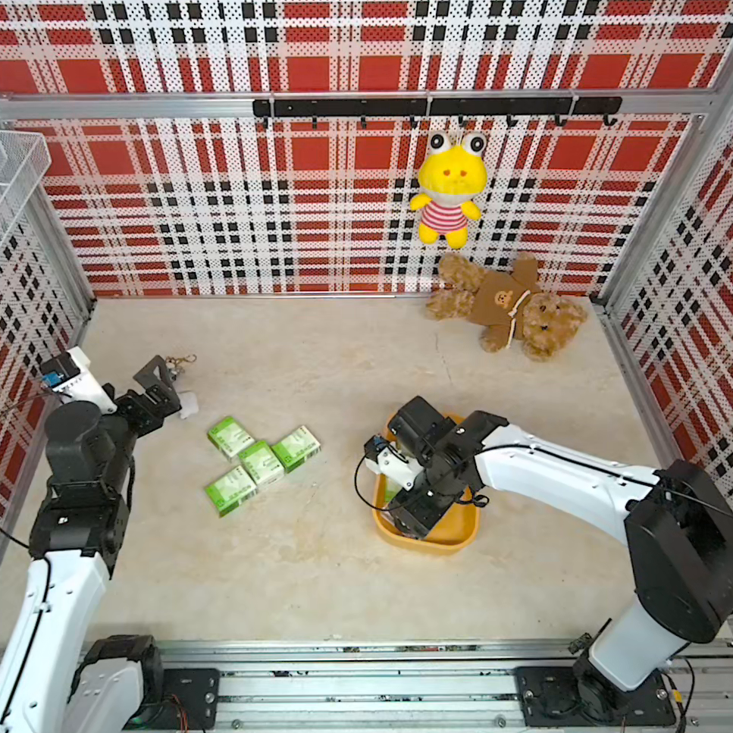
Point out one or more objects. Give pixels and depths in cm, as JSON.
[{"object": "brown teddy bear", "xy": [511, 308], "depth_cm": 111.2}, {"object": "yellow frog plush toy", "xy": [446, 207], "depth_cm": 99.9}, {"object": "aluminium base rail", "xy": [299, 712], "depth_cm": 74.3}]
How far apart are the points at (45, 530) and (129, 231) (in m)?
0.75
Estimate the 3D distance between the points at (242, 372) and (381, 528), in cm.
44.3
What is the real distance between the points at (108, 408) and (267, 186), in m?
0.58
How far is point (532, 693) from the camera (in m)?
0.75
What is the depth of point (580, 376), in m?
1.11
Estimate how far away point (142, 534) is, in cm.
91.2
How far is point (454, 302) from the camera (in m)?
1.13
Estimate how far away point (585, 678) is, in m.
0.66
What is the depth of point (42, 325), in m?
1.12
